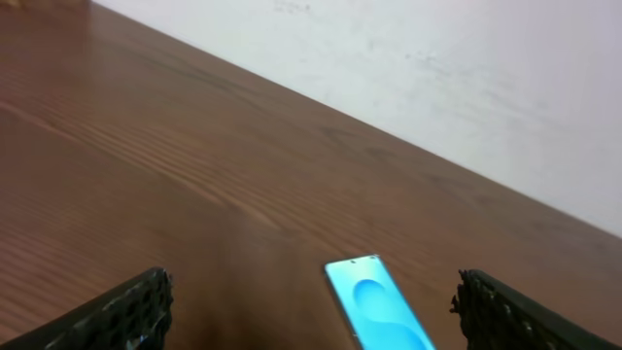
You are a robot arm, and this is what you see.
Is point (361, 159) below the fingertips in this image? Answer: no
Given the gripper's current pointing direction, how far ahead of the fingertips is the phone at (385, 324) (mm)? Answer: around 117 mm
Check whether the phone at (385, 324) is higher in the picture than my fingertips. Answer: no
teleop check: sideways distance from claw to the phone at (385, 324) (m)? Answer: 0.062 m right
